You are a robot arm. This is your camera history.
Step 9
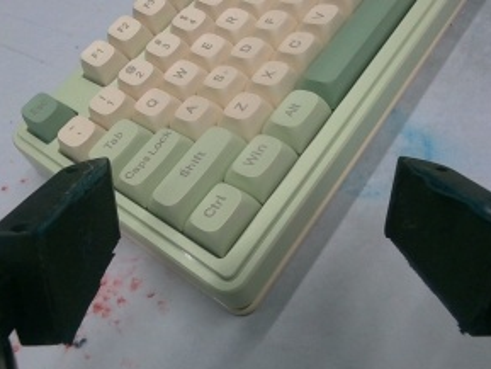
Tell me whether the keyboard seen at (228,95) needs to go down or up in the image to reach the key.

down

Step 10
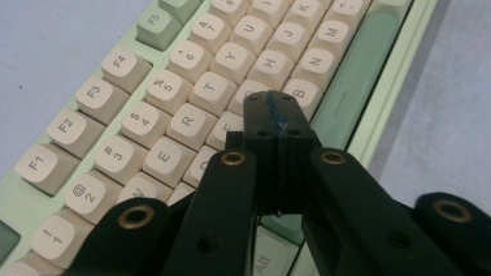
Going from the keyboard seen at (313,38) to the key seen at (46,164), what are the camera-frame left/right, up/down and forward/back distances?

left 4.6 inches, down 2.4 inches and back 0.8 inches

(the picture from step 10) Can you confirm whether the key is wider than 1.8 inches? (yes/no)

no

